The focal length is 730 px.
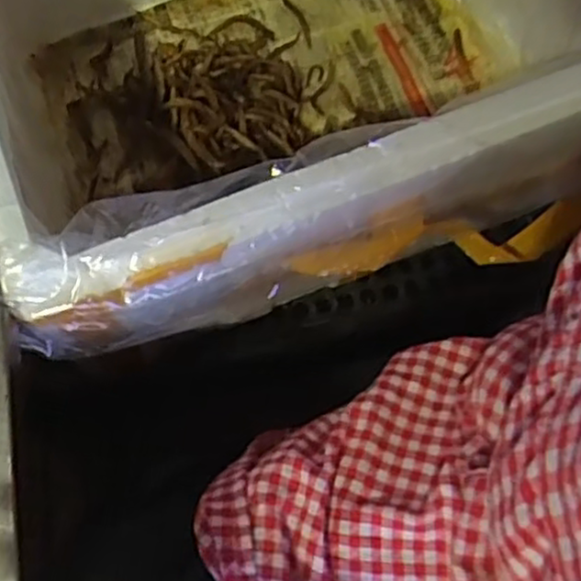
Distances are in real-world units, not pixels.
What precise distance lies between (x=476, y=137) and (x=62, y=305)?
12.20 inches

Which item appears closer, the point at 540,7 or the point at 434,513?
the point at 434,513

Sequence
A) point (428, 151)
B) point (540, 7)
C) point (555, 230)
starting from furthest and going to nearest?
point (540, 7) > point (555, 230) > point (428, 151)

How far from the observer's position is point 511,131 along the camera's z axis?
536mm

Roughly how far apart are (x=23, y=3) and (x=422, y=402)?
607 millimetres

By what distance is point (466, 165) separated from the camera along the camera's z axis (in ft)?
1.772

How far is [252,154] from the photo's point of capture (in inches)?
30.79

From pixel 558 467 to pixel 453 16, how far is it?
723 millimetres

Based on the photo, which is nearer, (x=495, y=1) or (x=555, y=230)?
(x=555, y=230)

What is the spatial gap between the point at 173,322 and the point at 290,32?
18.93 inches

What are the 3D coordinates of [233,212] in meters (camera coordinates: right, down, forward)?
(-0.039, -0.054, 0.493)

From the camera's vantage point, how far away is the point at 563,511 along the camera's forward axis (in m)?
0.279

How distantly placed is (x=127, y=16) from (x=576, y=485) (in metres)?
0.764

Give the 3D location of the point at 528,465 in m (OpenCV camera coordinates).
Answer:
(0.087, 0.063, 0.302)

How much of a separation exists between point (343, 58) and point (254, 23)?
0.117m

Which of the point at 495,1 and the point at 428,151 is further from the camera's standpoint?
the point at 495,1

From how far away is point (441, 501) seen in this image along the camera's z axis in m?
0.480

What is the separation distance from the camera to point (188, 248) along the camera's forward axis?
492 millimetres

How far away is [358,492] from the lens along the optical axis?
0.501 meters

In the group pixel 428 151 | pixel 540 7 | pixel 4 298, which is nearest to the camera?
pixel 4 298

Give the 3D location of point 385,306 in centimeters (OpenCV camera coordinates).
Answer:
(10.2, 1.4, 84.0)

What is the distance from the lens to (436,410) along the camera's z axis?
0.539 m

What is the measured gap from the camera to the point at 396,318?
0.845 metres
